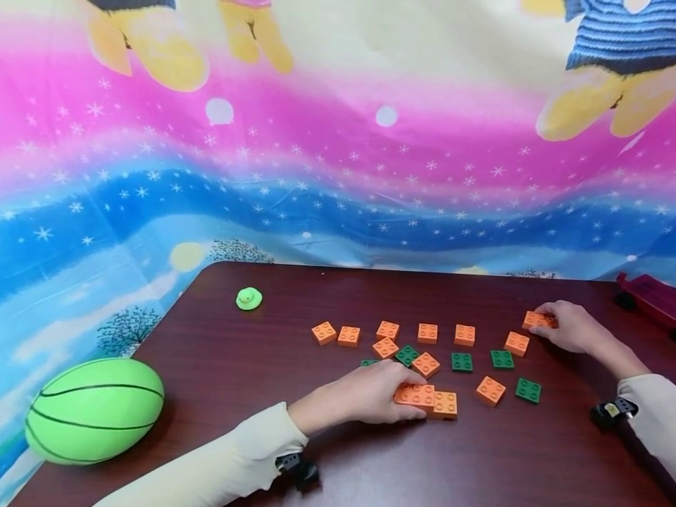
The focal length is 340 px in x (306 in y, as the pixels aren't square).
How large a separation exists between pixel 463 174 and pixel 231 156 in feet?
1.187

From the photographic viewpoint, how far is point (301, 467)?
0.389 meters

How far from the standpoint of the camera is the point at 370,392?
39.7 centimetres

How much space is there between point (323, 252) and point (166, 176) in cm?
31.6

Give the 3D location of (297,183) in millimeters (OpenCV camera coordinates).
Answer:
(-70, -137, 610)

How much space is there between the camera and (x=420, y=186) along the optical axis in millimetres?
503

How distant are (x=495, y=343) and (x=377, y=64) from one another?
19.47 inches

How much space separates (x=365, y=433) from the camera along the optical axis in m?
0.468

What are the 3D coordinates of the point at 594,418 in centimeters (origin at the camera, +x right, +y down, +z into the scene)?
(35.0, 25.1, 41.9)

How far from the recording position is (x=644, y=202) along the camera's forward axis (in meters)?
0.507

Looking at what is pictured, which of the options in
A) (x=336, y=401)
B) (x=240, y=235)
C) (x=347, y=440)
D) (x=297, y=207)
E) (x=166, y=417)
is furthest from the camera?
(x=240, y=235)

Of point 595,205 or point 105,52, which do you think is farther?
point 595,205

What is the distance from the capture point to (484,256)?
65.0 centimetres

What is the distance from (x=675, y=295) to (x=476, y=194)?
45.0cm

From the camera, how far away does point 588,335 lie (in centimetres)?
42.6

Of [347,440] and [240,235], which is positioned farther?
[240,235]

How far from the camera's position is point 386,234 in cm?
60.5

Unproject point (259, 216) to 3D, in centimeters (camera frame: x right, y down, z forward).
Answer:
(-14.3, -7.5, 64.9)

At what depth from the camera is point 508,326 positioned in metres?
0.573

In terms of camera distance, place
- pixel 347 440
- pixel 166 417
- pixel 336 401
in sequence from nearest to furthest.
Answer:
pixel 336 401 < pixel 347 440 < pixel 166 417

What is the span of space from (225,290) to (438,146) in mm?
517

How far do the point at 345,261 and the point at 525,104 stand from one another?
442 millimetres
